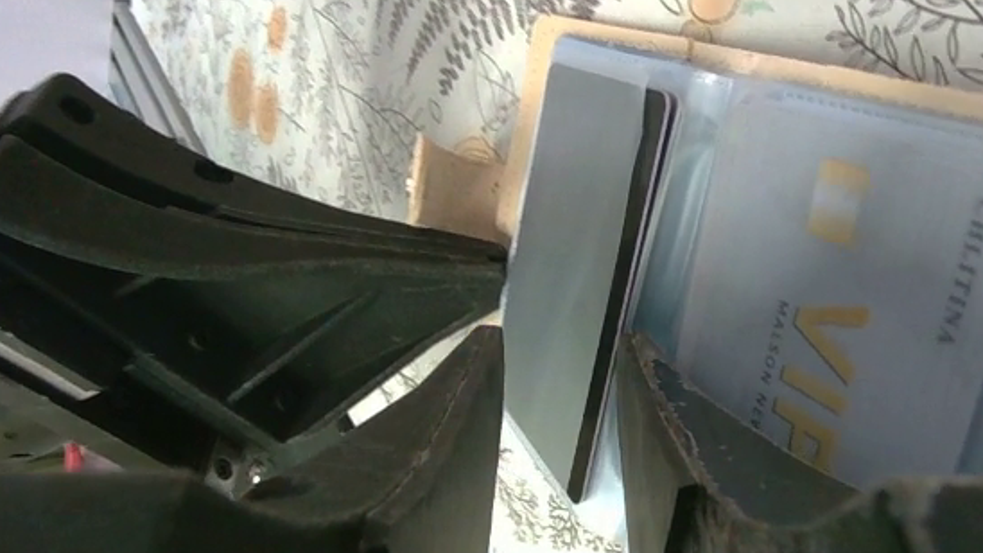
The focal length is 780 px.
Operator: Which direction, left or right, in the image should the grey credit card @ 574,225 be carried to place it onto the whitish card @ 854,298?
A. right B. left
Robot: A
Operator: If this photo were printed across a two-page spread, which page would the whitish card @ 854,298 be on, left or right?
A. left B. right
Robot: B
